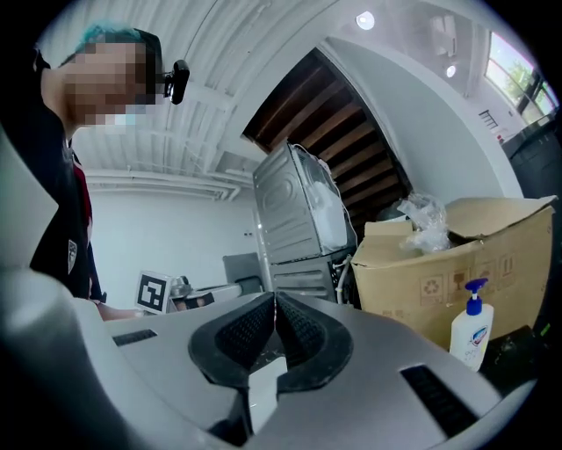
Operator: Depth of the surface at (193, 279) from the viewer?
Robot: Estimated at 69.5 in.
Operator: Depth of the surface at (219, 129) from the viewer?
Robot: Estimated at 49.6 in.
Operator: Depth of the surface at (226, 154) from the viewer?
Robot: Estimated at 74.3 in.
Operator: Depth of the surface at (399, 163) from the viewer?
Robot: Estimated at 54.3 in.
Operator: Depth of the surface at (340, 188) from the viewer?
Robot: Estimated at 75.3 in.
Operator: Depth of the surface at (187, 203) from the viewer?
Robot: Estimated at 82.6 in.
